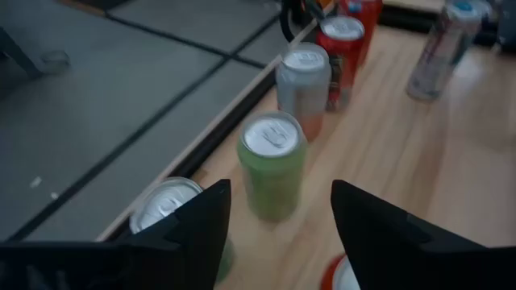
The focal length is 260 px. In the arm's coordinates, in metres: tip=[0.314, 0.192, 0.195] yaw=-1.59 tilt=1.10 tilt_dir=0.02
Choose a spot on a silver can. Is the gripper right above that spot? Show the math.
Silver can: at (455, 28)
Going straight down, the gripper lands: below the picture
Gap right in the picture ≈ 0.235 m
Gap up in the picture ≈ 0.276 m
Picture right, in the arm's axes = (cos(yaw), sin(yaw)) = (cos(-1.59), sin(-1.59)) = (-0.019, -1.000)
Picture up, in the arm's axes = (-sin(yaw), cos(yaw)) = (1.000, -0.019)
Move = gap right × picture right + gap up × picture up = 0.235 × (-0.019, -1.000) + 0.276 × (1.000, -0.019) = (0.272, -0.240) m
New position = tip + move = (0.314, 0.192) + (0.272, -0.240) = (0.586, -0.048) m
Distance to move = √(0.272² + (-0.240)²) = 0.363 m
Lined up (within 0.02 m)? 0.363 ≥ 0.02, so no
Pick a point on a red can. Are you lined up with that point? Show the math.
Red can: at (341, 32)
Going straight down, the gripper lands: below the picture
Gap right in the picture ≈ 0.089 m
Gap up in the picture ≈ 0.272 m
Picture right, in the arm's axes = (cos(yaw), sin(yaw)) = (cos(-1.59), sin(-1.59)) = (-0.019, -1.000)
Picture up, in the arm's axes = (-sin(yaw), cos(yaw)) = (1.000, -0.019)
Move = gap right × picture right + gap up × picture up = 0.089 × (-0.019, -1.000) + 0.272 × (1.000, -0.019) = (0.270, -0.094) m
New position = tip + move = (0.314, 0.192) + (0.270, -0.094) = (0.584, 0.098) m
Distance to move = √(0.270² + (-0.094)²) = 0.286 m
Lined up (within 0.02 m)? 0.286 ≥ 0.02, so no
